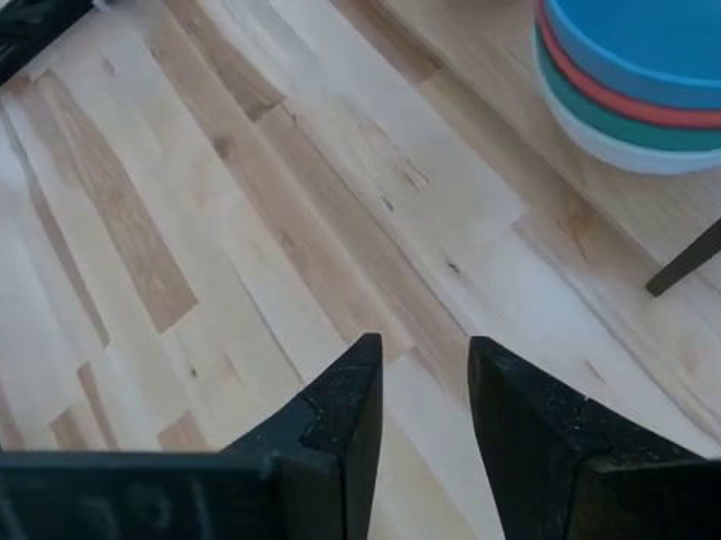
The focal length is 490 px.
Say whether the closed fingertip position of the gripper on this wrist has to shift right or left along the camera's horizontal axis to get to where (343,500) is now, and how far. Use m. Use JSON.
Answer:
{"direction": "left", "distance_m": 0.018}

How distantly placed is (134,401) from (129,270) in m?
0.12

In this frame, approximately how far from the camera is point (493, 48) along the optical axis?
364 mm

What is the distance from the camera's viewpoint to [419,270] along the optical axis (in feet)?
1.25

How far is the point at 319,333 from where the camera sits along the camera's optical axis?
1.288ft

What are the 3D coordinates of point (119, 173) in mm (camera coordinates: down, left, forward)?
(-98, 243, 504)

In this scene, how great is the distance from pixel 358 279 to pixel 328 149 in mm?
125

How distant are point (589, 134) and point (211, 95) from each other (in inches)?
14.88

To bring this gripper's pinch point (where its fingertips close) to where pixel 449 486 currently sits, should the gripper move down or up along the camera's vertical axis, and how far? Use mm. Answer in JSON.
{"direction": "down", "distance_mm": 131}

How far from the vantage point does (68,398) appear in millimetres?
448

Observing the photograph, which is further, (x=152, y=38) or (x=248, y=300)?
(x=152, y=38)

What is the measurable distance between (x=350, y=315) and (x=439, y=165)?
14.3 cm

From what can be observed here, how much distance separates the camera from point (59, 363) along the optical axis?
46.1 cm

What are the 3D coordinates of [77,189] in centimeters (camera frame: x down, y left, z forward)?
(-8.3, 29.2, 51.5)

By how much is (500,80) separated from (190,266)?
12.02 inches

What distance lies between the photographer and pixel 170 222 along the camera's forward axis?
467mm

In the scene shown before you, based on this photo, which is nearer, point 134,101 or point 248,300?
point 248,300

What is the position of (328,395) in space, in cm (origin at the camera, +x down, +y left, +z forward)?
(1.9, 0.5, 7.6)

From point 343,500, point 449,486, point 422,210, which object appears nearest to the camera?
point 343,500

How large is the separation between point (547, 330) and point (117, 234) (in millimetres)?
402

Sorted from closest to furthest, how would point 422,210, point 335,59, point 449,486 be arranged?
point 449,486, point 422,210, point 335,59

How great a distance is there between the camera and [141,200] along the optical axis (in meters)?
0.49

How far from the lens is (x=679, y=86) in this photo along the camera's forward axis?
0.19 metres

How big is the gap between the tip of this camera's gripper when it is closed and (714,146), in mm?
206

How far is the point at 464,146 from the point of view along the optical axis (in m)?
0.40

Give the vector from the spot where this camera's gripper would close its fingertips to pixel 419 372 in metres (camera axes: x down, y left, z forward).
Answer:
(0.057, -0.029, 0.252)
